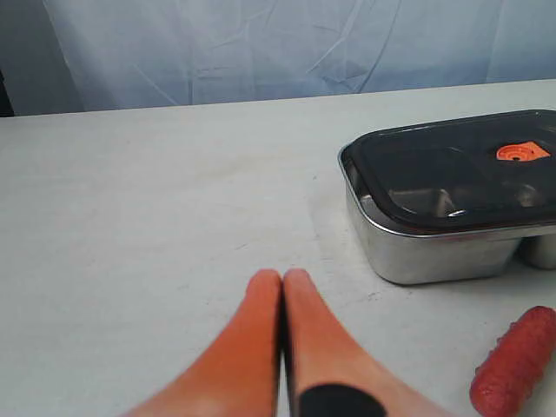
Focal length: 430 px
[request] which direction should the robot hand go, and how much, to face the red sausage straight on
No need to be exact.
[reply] 13 centimeters to the right, 12 centimeters down
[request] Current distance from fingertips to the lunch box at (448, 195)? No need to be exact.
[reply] 23 centimeters
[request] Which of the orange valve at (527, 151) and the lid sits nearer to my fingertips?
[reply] the lid
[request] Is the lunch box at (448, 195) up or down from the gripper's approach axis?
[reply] down
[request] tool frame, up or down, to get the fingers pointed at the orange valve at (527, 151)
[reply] down
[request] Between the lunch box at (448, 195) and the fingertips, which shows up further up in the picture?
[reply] the lunch box at (448, 195)
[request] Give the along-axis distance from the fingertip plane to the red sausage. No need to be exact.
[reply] 9 centimeters
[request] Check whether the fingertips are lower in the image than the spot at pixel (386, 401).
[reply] no
